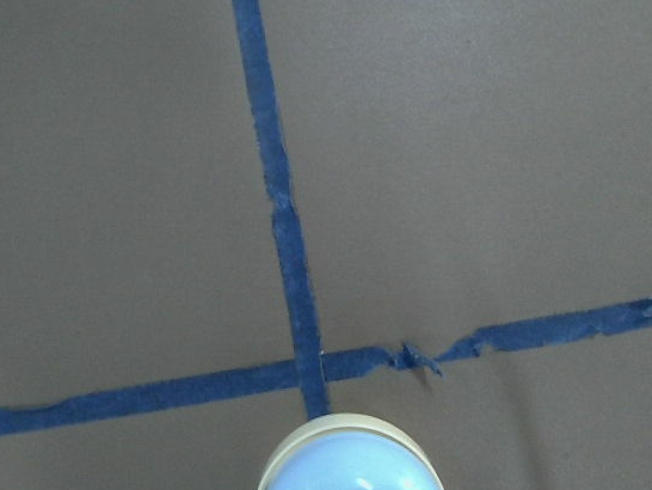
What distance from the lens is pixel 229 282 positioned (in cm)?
19.9

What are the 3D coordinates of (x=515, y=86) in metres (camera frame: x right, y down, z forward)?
(0.069, -0.058, 0.205)

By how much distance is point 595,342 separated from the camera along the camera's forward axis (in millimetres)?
196

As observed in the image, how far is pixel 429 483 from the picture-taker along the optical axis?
0.557 feet

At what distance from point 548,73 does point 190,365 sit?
0.17 m

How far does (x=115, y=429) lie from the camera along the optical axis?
19.4cm

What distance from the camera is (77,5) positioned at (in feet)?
0.69

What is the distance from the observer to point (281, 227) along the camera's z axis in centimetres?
20.0

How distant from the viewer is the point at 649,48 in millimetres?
206

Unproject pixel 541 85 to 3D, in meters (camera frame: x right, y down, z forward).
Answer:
(0.079, -0.058, 0.205)

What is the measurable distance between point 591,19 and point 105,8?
183 millimetres

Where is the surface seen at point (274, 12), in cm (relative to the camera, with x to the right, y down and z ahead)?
(-2.0, -8.8, 20.9)

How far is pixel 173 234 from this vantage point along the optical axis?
0.20 meters

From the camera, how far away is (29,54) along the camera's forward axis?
20.8cm

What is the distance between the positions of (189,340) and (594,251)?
14.8cm

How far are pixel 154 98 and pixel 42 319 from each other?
9.1cm

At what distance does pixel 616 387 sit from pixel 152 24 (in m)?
0.21

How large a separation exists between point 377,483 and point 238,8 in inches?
6.81
